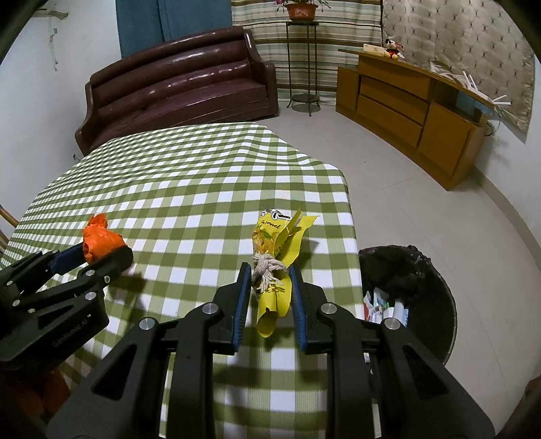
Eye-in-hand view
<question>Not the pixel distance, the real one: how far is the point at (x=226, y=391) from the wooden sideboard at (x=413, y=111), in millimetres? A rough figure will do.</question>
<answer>1538mm</answer>
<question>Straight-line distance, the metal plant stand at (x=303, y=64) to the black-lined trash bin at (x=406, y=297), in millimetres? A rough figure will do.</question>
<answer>2070mm</answer>
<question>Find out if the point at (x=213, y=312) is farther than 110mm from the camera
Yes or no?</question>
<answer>no</answer>
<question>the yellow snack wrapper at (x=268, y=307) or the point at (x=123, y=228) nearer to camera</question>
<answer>the yellow snack wrapper at (x=268, y=307)</answer>
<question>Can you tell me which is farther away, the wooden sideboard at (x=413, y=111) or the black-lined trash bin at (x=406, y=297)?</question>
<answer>the wooden sideboard</answer>
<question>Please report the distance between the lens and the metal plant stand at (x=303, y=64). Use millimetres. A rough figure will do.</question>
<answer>1581mm</answer>
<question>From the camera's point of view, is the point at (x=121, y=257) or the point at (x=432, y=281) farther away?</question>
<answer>the point at (x=432, y=281)</answer>
